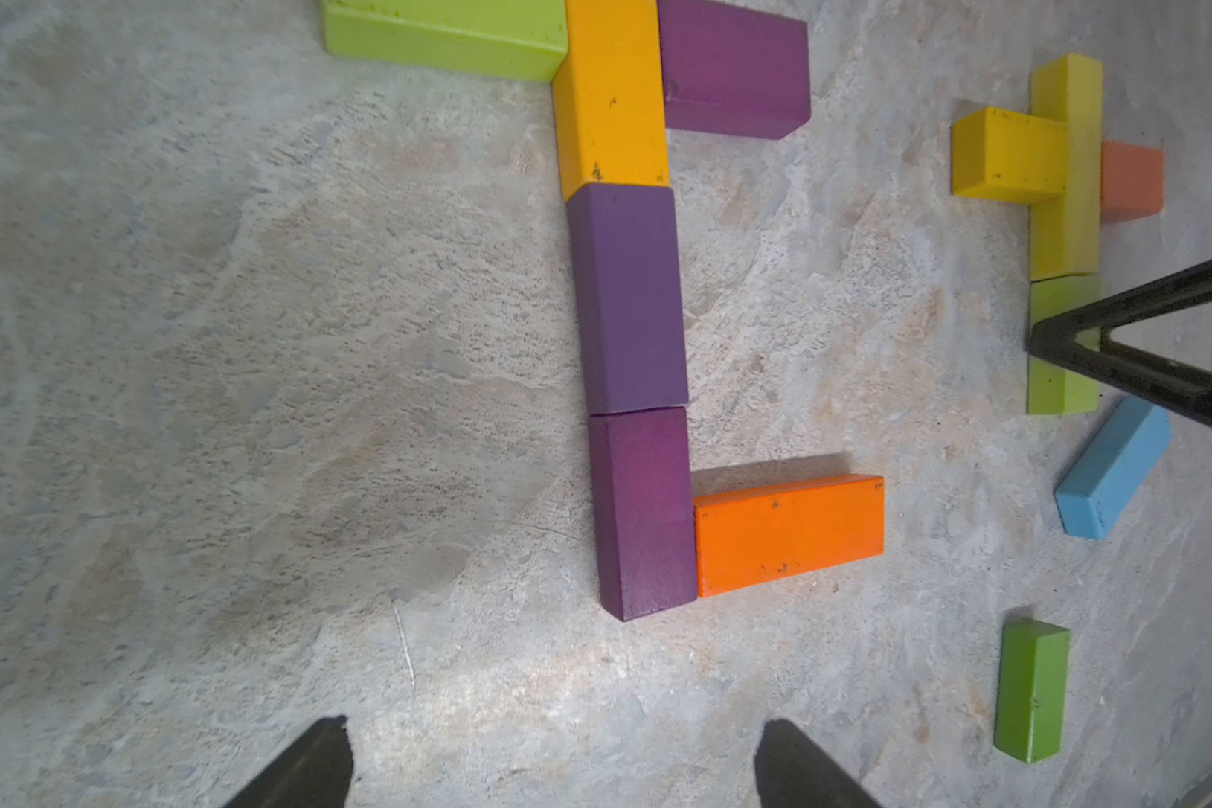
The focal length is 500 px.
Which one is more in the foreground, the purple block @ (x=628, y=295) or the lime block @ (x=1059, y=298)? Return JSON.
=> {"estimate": "purple block"}
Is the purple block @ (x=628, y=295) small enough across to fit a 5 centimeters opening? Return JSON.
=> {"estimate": true}
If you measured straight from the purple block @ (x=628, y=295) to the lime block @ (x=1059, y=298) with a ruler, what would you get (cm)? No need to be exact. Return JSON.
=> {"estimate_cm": 23}
